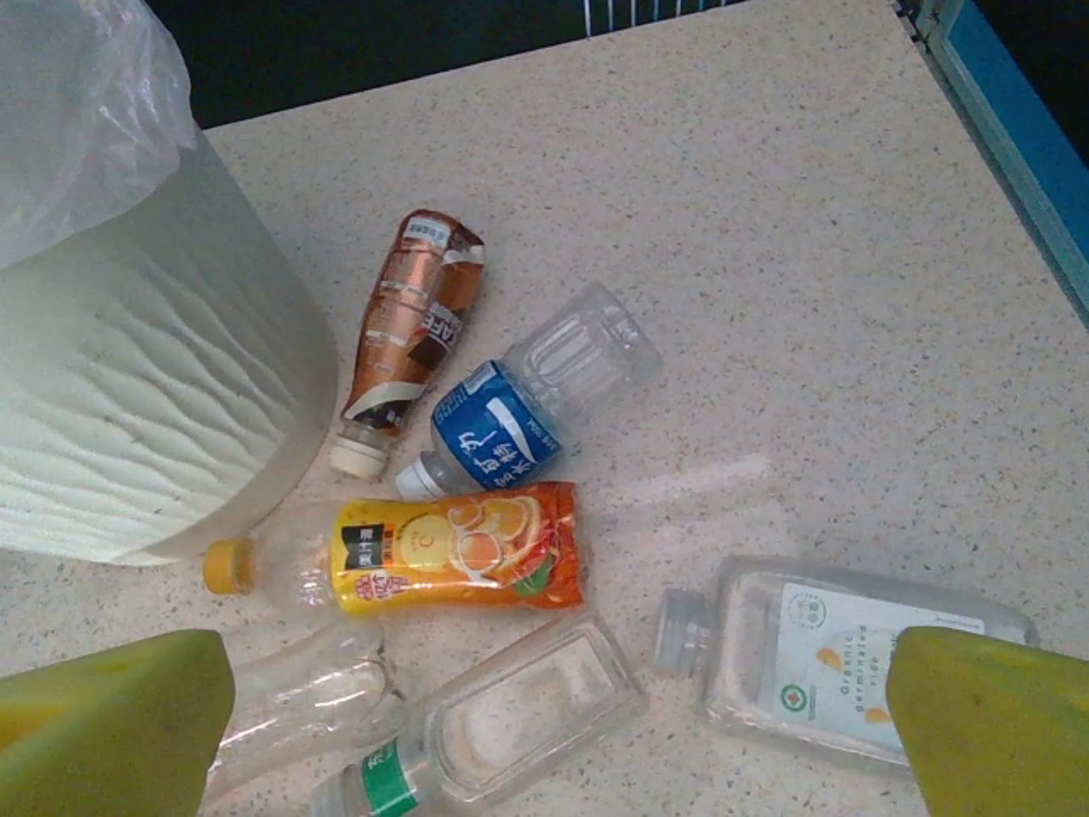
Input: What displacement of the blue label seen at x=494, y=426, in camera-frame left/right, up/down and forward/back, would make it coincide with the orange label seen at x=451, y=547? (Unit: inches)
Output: Left 0.7 inches, down 2.3 inches, back 0.9 inches
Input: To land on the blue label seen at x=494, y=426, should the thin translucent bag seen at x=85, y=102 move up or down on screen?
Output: Down
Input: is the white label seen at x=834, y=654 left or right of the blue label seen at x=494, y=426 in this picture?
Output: Right
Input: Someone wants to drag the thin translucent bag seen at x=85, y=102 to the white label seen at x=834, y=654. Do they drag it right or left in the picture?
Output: Right
